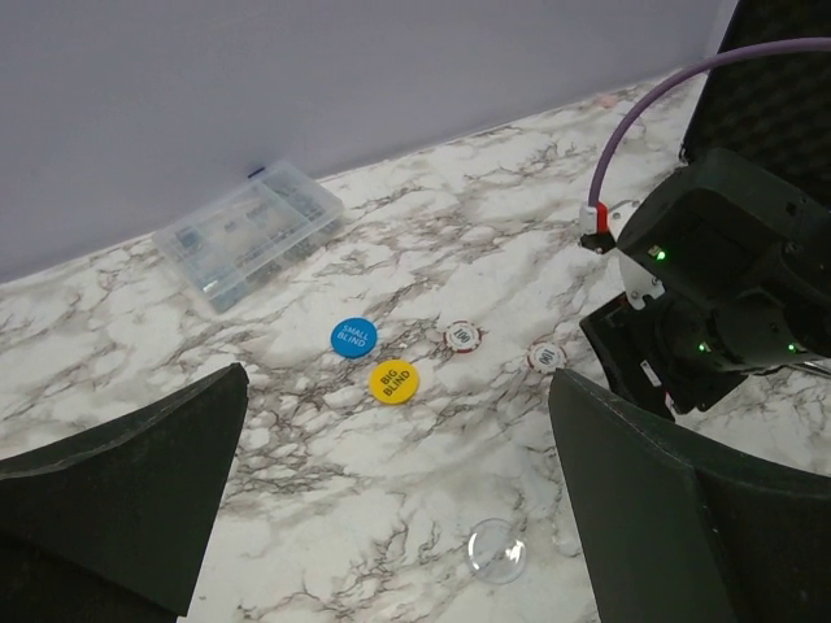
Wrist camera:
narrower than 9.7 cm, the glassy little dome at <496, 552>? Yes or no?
yes

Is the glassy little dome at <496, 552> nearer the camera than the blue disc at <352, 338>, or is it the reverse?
the glassy little dome

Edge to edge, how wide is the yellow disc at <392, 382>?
about 5.0 cm

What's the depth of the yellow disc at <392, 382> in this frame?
about 51.4 cm

